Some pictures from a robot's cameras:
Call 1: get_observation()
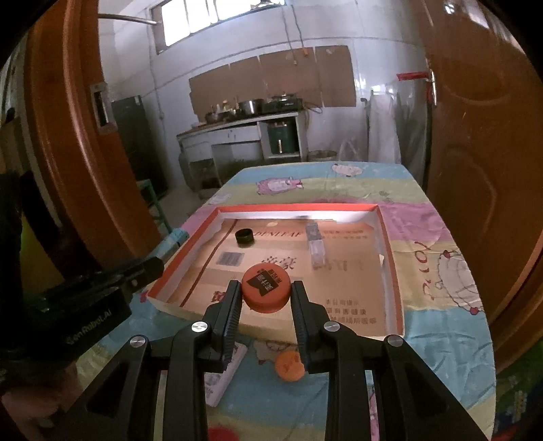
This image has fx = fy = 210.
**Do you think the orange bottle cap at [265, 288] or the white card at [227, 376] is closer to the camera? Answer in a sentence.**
That would be the orange bottle cap.

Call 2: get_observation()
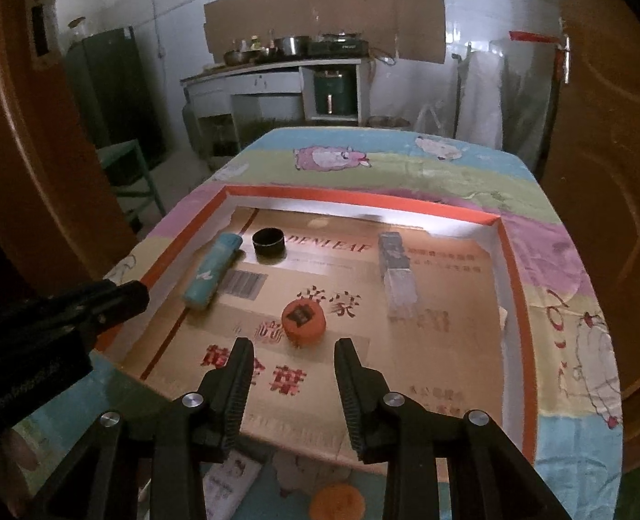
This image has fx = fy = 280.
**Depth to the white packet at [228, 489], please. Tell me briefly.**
About 112 millimeters.

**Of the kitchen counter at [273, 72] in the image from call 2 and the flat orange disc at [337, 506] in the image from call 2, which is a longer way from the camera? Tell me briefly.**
Probably the kitchen counter.

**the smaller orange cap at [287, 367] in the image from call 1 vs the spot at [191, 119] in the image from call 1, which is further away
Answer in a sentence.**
It would be the spot at [191, 119] in the image from call 1.

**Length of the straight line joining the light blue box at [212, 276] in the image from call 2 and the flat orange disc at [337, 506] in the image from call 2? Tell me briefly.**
Best guess: 195 millimeters.

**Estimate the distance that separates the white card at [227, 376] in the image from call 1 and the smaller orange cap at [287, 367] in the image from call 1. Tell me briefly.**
Roughly 60 millimeters.

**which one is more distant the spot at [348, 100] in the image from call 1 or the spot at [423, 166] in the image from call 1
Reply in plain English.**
The spot at [348, 100] in the image from call 1, I'd say.

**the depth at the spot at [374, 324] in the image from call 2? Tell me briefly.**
Roughly 197 millimeters.

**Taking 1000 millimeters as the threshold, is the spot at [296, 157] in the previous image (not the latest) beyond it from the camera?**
yep

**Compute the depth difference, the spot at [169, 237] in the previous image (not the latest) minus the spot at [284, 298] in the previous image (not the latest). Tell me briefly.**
About 82 millimeters further away.

